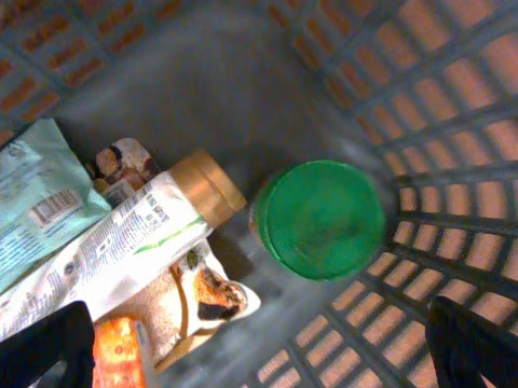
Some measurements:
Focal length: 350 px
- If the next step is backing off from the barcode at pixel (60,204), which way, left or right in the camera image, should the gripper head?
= right
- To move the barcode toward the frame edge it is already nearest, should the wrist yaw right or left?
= right
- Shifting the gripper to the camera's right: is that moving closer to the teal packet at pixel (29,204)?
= no
